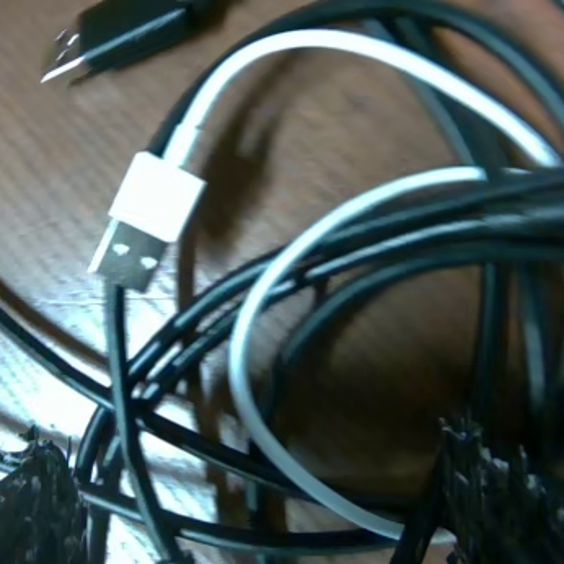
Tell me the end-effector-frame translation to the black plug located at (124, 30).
2.8 centimeters left; 7.5 centimeters up; 6.5 centimeters forward
